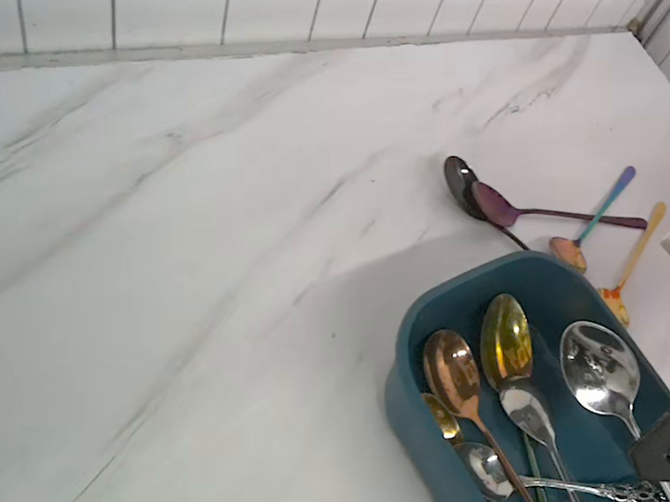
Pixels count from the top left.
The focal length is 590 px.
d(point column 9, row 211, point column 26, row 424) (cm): 11.8
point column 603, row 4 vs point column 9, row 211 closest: point column 9, row 211
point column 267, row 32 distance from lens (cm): 52.0
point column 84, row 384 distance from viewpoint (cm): 34.5
